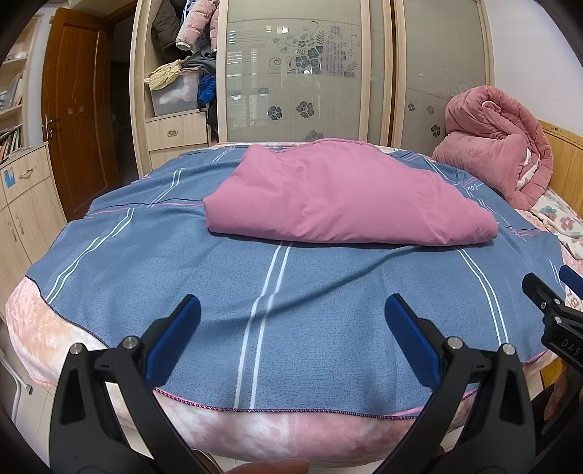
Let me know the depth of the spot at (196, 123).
around 111.6 cm
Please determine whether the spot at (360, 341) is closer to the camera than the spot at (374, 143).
yes
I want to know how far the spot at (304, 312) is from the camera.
around 21.1 cm
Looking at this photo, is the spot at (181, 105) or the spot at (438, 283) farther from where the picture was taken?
the spot at (181, 105)
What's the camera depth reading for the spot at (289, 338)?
around 19.0 cm
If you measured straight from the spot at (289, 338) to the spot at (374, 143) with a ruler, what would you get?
around 127.1 cm
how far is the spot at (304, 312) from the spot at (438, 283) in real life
around 18.9 cm
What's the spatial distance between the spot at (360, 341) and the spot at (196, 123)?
around 134.1 cm
